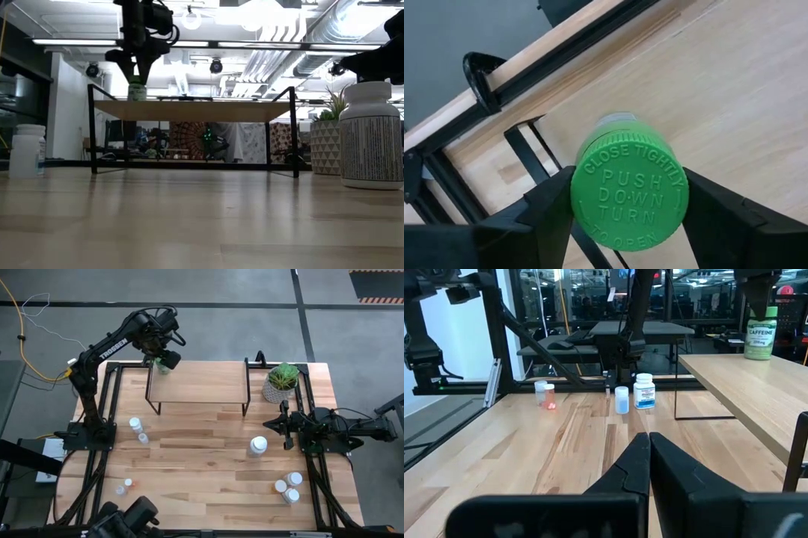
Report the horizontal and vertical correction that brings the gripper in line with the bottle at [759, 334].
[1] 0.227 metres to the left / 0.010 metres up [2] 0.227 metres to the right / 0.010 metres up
[2]
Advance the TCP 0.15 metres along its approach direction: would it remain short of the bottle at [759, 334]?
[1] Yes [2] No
[1]
